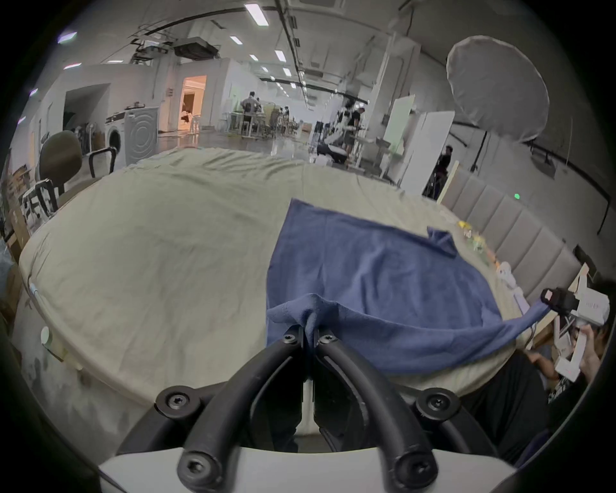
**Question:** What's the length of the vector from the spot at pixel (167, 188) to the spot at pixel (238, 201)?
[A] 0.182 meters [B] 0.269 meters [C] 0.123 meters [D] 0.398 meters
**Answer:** B

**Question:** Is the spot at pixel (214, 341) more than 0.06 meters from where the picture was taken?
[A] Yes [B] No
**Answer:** A

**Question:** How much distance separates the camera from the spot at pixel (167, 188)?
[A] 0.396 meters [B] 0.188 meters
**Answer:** A

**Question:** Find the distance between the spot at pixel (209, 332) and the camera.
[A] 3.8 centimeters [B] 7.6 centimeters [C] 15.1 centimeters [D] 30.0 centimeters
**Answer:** C

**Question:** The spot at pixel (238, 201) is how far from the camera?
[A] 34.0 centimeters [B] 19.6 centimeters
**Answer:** A

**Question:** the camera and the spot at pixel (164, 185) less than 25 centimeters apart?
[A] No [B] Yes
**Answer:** A

